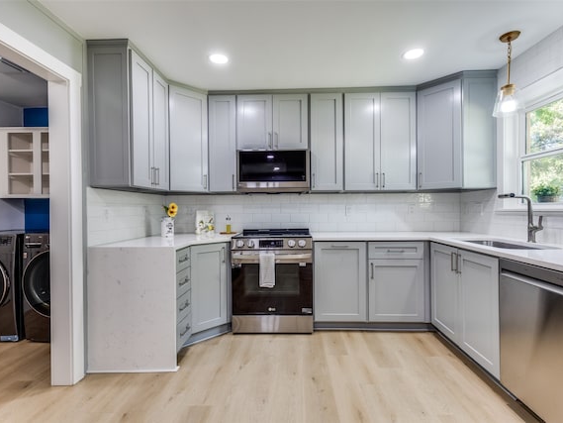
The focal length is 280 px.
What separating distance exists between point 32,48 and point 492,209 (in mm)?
3799

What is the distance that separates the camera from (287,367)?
210 cm

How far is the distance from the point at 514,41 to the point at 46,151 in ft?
14.3

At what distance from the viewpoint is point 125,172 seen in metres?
2.15

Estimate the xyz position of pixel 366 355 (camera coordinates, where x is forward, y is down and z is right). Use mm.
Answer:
(2239, 1176, 700)

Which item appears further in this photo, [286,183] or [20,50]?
[286,183]

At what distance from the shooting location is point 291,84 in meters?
2.83

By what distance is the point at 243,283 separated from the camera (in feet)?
8.68

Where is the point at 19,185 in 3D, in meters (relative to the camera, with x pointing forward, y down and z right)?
(3.03, -0.28, -2.81)

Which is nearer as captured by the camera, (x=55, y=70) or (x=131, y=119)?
(x=55, y=70)

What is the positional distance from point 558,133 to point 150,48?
10.8ft

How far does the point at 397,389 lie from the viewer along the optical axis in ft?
5.93

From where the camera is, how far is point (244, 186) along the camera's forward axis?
2864mm

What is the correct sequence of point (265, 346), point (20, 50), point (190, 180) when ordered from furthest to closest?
point (190, 180) → point (265, 346) → point (20, 50)

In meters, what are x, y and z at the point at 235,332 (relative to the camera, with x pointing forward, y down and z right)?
(2.65, 1.16, -0.43)

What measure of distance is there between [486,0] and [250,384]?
2892 millimetres

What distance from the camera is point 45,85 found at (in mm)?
2781

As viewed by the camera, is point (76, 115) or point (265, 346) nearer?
point (76, 115)

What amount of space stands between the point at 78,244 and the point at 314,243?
1888 mm

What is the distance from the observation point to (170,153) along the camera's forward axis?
8.97 feet

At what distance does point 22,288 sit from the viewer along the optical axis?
2.61 meters

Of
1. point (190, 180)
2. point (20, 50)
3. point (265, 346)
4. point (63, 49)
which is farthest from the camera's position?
point (190, 180)

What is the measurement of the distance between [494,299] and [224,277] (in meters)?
2.13
